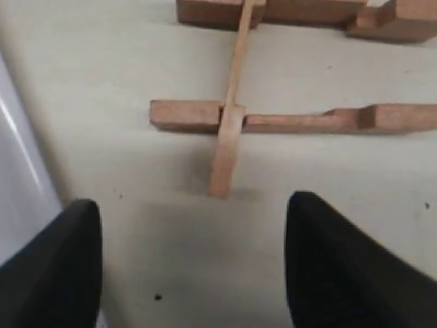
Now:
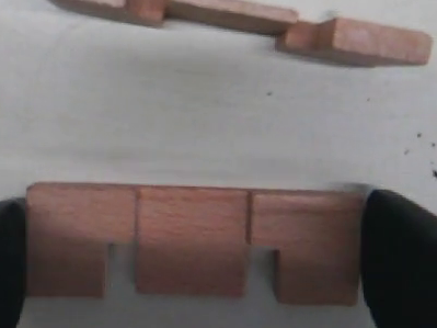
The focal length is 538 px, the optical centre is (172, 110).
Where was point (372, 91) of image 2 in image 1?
[415, 67]
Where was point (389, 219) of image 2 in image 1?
on the gripper
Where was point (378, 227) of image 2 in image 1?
on the gripper
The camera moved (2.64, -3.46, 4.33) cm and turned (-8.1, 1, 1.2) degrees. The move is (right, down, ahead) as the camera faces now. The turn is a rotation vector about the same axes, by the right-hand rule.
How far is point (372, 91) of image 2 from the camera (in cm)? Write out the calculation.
Match in image 1: (415, 67)
Lens distortion: small
With the camera's turn undone = (415, 67) rotated by (8.1, -1, -1.2) degrees = (407, -15)
Disparity in y = -15 - 91 = -106 px
Pixels from centre = -15 - 110 = -125 px
Depth = (focal length * move down - pixels from centre * move ahead) / disparity = (538 * (-3.46) - (-125) * 4.33) / (-106) = (-1861.48 - (-541.25)) / (-106) = -1320.23 / (-106) = 12.5 cm
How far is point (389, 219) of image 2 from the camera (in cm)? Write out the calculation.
Match in image 1: it moves with the camera, so can't triangulate
Depth by eye ≈ 10.6 cm
